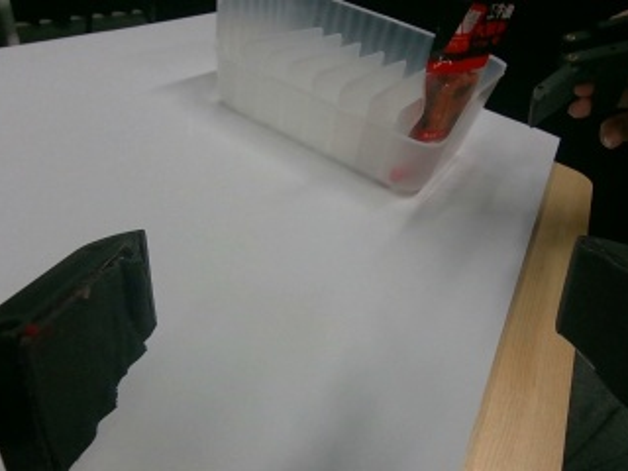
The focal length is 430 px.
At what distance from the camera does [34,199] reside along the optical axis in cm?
26.2

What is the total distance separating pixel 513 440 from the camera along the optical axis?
0.725 feet

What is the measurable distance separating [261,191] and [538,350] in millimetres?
215

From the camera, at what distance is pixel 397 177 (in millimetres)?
335

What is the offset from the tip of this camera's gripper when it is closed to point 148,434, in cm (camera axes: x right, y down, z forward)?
(-7.8, 7.4, 6.0)

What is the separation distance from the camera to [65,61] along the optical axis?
0.411 meters

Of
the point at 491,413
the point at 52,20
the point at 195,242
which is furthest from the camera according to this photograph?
the point at 52,20

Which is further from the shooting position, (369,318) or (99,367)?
(369,318)

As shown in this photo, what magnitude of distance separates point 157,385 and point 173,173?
16.7 cm

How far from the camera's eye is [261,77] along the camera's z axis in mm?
353

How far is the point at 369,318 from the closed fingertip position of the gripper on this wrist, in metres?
0.136

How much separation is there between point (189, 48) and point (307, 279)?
37.3 centimetres

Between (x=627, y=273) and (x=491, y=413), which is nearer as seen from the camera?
(x=627, y=273)

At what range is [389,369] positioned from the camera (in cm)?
21.9

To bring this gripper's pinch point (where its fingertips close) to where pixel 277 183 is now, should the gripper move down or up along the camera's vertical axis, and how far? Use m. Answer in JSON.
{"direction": "up", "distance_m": 0.047}

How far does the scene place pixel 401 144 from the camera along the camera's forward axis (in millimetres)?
316

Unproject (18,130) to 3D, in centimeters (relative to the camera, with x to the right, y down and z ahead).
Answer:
(-21.8, -7.8, 31.3)

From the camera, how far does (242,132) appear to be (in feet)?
1.223

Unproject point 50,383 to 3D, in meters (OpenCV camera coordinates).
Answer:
(-0.039, 0.022, 0.063)

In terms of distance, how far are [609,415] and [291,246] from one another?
0.242 meters

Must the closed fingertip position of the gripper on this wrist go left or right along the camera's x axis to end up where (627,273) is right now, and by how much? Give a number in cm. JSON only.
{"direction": "right", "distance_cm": 4.2}

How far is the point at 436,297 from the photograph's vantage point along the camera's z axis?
0.265 meters

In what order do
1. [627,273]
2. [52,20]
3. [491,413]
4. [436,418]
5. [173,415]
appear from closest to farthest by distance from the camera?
[627,273], [173,415], [436,418], [491,413], [52,20]

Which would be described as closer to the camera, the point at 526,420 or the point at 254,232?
the point at 526,420

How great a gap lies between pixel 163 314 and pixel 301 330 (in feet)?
0.233

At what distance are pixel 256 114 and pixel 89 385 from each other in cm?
33.7

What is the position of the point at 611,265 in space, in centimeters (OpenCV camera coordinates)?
(5.1, 0.5, 7.3)
